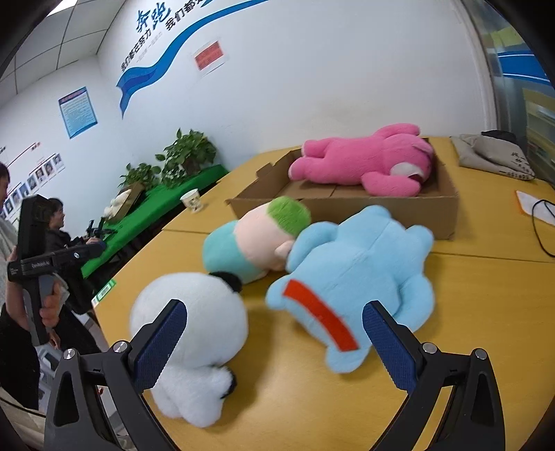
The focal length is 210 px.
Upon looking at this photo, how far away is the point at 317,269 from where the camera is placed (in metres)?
0.201

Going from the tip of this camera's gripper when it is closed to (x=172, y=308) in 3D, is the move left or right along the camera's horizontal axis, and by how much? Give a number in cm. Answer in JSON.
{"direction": "left", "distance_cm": 5.1}

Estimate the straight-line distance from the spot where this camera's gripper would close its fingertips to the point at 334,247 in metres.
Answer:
0.110

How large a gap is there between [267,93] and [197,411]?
123.7cm

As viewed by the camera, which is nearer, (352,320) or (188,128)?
(352,320)

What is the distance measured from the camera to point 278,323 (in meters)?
0.271

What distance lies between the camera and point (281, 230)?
0.295 meters

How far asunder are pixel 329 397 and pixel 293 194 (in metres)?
0.492

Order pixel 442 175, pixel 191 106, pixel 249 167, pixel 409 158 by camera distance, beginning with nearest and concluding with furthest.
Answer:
pixel 442 175
pixel 409 158
pixel 249 167
pixel 191 106

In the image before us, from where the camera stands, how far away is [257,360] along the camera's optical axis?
0.235 metres

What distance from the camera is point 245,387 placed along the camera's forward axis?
20.7cm

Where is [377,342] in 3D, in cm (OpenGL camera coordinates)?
(4.9, -5.0, -8.6)

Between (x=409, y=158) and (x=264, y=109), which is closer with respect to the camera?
(x=409, y=158)

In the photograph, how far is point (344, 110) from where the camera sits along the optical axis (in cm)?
82.7

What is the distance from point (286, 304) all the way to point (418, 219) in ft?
0.754

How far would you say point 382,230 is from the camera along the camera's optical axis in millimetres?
219

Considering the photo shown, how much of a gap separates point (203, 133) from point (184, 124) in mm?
225

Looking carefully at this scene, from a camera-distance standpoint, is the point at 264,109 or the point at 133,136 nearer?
the point at 264,109

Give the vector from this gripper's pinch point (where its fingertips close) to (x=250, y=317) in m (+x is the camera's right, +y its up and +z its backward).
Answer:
(-0.037, -0.077, -0.167)

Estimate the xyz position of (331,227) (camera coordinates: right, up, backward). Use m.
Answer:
(0.070, 0.015, -0.261)

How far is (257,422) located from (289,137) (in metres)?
1.177

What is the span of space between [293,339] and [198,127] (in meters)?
1.526

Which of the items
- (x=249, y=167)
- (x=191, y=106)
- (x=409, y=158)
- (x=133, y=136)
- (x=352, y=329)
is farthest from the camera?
(x=133, y=136)

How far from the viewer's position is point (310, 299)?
0.191 metres

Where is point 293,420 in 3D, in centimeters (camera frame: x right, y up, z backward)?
(1.9, -18.4, -15.8)

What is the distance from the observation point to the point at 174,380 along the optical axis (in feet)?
0.563

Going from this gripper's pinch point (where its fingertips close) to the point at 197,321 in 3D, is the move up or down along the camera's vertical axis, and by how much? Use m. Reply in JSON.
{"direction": "down", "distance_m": 0.049}
